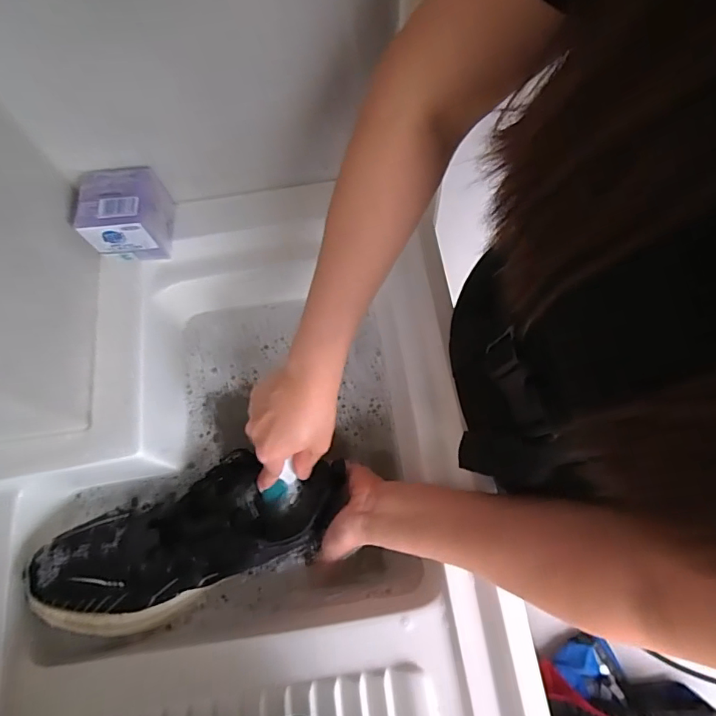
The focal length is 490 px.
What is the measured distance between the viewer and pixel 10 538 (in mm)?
483

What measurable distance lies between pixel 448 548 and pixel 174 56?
47.9 centimetres

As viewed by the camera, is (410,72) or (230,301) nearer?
(410,72)

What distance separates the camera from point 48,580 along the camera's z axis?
44.1cm

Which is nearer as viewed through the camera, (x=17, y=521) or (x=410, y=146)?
(x=410, y=146)

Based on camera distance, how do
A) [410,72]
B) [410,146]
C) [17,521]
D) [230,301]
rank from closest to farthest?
[410,72], [410,146], [17,521], [230,301]

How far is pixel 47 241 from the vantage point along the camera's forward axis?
1.661 feet

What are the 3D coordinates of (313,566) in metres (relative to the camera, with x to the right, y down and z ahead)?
(-0.046, 0.217, 0.507)

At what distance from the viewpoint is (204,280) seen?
1.837 feet

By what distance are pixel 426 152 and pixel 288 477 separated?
350 millimetres

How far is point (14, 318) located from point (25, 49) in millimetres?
244

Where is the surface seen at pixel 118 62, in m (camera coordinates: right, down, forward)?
(-0.202, -0.251, 0.420)

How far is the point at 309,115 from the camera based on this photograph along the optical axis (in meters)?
0.493

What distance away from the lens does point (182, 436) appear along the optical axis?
22.09 inches

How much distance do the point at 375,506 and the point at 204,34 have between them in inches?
17.31

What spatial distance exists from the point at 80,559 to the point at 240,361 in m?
0.252

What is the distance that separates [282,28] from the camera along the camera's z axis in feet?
1.386

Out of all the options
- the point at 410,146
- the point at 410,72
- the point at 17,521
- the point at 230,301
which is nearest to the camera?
the point at 410,72

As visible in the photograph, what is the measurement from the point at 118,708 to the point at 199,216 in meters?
0.487

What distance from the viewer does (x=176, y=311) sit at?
1.902ft

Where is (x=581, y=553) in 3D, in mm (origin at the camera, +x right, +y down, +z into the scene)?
(153, 134, 328)

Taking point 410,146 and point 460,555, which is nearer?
point 410,146

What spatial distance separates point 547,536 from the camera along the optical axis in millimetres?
349
